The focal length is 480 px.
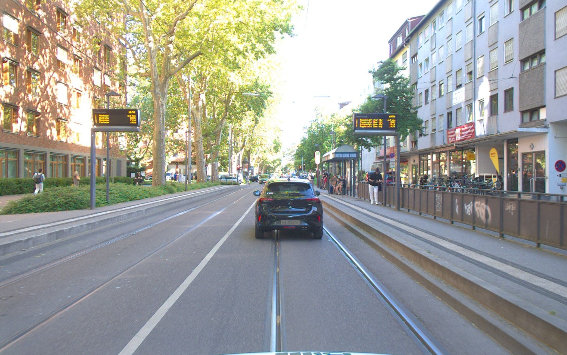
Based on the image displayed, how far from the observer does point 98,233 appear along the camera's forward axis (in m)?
12.1

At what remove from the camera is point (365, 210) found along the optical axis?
54.8 ft

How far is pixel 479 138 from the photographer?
95.7 feet

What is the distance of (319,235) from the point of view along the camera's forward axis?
11508 mm

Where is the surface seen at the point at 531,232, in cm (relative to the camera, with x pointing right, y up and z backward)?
(457, -104, -896)

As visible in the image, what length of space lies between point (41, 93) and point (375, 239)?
3602 centimetres

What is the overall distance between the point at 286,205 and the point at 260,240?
1074 millimetres

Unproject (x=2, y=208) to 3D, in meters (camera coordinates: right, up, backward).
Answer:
(-13.11, -1.46, -21.90)

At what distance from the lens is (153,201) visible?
22.5 meters

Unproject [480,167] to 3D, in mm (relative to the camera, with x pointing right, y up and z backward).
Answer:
(13252, 470, -32925)

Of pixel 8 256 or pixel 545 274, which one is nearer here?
pixel 545 274

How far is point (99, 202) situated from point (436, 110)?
103 ft

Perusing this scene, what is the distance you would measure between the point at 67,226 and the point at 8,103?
26.9 m

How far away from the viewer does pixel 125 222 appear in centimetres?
1443

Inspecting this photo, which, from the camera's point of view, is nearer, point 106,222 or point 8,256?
point 8,256

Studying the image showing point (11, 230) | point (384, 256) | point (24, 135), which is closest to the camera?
point (384, 256)

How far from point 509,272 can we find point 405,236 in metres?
3.50

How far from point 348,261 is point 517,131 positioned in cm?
1945

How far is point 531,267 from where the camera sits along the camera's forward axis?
6.48m

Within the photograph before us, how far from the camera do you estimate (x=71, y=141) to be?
44001mm

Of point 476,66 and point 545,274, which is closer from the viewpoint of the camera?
point 545,274

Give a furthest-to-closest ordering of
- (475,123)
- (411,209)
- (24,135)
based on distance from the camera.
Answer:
(24,135)
(475,123)
(411,209)

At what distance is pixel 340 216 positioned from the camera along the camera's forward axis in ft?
53.5
